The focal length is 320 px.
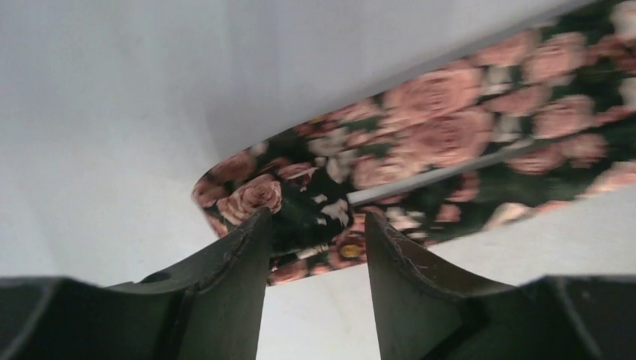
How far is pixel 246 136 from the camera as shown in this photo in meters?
0.167

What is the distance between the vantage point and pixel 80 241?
8.16 inches

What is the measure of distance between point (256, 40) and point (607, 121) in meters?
0.160

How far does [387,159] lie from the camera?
0.159m

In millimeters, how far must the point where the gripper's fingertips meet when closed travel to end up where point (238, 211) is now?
44

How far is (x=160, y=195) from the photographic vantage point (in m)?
0.187

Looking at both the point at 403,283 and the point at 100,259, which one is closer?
the point at 403,283

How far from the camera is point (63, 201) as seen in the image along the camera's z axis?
0.647ft

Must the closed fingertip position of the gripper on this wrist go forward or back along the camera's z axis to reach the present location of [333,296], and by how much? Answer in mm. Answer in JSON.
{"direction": "forward", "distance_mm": 51}

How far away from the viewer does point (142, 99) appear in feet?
0.545

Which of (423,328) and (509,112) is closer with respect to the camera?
(423,328)

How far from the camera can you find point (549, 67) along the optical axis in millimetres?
135

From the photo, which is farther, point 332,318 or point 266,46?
point 332,318

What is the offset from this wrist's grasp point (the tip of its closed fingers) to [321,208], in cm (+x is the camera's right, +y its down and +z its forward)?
(0.3, -0.3, 1.4)

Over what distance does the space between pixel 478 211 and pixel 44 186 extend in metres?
0.250

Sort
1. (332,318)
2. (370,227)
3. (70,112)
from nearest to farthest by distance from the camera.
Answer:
(370,227)
(70,112)
(332,318)

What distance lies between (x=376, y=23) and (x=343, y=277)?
0.138 metres

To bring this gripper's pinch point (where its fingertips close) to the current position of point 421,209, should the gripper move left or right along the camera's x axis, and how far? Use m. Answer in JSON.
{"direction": "right", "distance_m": 0.055}

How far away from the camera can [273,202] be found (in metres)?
0.162

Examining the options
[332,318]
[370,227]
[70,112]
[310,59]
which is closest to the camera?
[370,227]

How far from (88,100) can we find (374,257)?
16.8 centimetres

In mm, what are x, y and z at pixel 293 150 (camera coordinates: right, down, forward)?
(-13, -15, 162)

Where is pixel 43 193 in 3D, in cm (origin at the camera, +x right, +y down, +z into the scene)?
(-17.1, 0.8, 19.6)

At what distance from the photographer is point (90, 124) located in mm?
175

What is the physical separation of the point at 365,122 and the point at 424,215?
0.192ft

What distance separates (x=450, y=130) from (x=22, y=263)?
11.32 inches

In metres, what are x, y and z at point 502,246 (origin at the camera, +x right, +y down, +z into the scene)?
(0.099, 0.036, 0.174)
